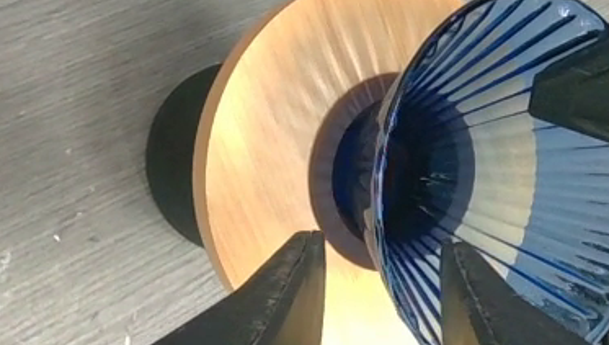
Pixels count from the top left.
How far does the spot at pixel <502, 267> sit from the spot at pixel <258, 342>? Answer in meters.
0.130 meters.

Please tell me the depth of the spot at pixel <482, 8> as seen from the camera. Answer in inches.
6.1 inches.

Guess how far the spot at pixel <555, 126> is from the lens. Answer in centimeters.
19.4 centimeters.

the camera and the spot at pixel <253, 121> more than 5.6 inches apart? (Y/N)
Y.

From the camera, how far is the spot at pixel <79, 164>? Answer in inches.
12.3 inches.

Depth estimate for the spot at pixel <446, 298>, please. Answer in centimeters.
11.5 centimeters.

